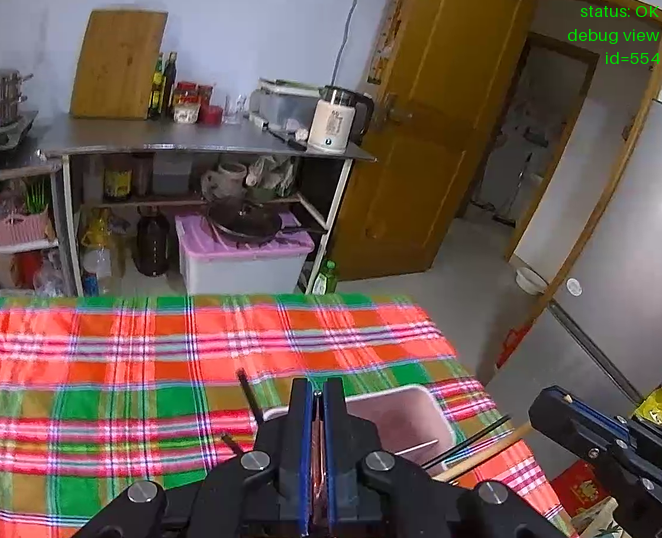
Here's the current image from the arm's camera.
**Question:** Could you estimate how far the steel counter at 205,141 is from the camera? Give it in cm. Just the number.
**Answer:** 109.1

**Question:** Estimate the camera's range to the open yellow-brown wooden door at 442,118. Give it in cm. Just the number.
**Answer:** 157.6

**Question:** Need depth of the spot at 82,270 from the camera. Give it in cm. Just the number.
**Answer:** 115.8

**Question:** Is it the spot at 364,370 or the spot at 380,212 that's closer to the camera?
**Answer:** spot at 364,370

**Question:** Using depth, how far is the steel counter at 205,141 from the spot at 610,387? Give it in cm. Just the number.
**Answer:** 151.6

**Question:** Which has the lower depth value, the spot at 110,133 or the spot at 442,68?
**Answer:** spot at 110,133

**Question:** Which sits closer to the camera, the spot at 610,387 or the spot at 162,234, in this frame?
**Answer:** spot at 610,387

